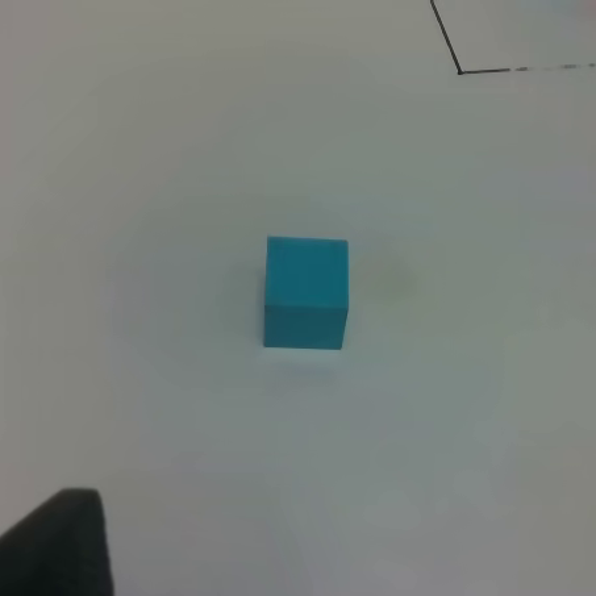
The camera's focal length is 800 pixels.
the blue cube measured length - 5.4 cm
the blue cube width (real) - 3.8 cm
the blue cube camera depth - 36.3 cm
